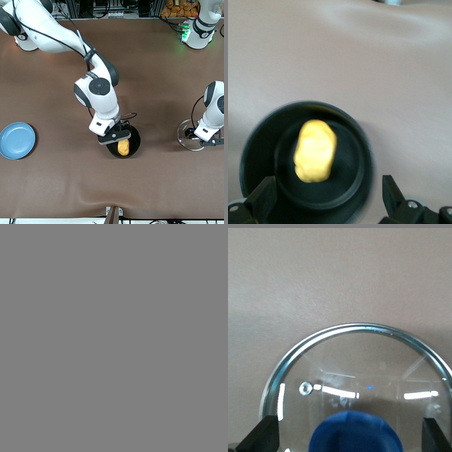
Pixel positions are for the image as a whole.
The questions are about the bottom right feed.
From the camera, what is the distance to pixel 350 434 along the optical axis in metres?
0.164

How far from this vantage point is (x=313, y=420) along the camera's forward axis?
208 millimetres

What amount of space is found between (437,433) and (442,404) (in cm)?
7.6

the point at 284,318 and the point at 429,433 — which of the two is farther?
the point at 284,318

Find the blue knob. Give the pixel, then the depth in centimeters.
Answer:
[356, 449], 16.2 centimeters

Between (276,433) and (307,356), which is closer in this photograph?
(276,433)

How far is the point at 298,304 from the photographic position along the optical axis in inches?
8.30

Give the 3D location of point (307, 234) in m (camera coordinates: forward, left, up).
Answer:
(0.208, 0.027, 0.089)

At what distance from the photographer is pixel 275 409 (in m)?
0.213

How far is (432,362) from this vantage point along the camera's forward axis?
0.193 m

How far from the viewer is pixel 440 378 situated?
0.192 meters

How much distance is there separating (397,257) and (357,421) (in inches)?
5.20

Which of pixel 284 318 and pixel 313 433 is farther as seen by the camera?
pixel 284 318

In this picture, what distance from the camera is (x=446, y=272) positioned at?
0.623ft

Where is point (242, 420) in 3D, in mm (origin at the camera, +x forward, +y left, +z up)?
(222, 85, -70)

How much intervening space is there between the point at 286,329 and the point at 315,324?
2.6 centimetres

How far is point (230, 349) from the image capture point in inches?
8.72

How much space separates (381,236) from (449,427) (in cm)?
16.7
